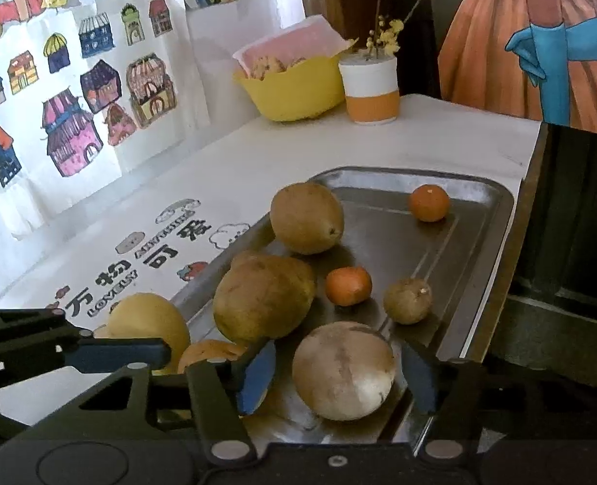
What depth would a depth sensor at the camera report for the pale round fruit at column 344, row 371?
I'd estimate 14.7 centimeters.

How far off is the metal tray at column 480, row 233 from whoever took this picture?
24.9 centimeters, roughly.

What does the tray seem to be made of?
Shiny grey metal

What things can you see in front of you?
I can see a tray of round fruit-like items, a yellow bowl with something pink in it, a white and orange pot with yellow flowers, and colourful drawings of little houses.

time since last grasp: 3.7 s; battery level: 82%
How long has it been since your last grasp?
It has been 3.7 seconds since my last grasp.

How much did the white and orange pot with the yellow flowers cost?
I can't tell its price from the photo.

